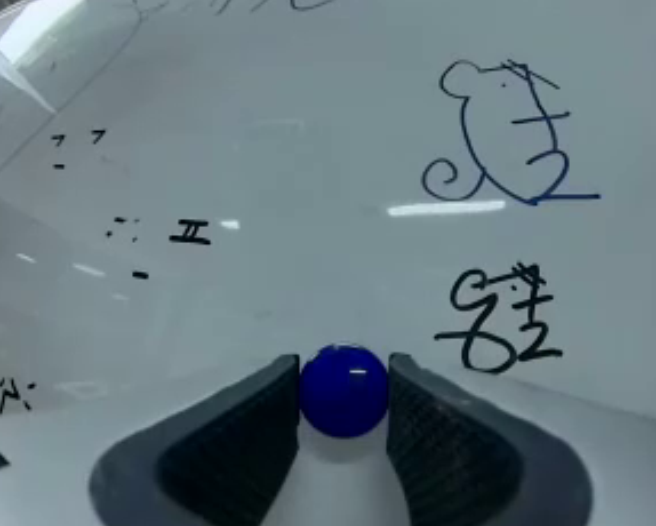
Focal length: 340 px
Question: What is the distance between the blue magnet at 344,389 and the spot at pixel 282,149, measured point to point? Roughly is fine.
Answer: 12 centimeters

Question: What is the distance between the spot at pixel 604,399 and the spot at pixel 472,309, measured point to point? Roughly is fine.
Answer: 7 centimeters

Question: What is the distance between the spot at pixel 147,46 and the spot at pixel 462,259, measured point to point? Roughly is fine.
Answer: 29 centimeters

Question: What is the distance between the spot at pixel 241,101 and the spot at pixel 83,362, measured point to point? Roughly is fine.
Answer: 17 centimeters

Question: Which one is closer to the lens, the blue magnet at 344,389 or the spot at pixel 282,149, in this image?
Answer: The blue magnet at 344,389

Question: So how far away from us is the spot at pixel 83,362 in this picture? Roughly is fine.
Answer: 16 centimeters

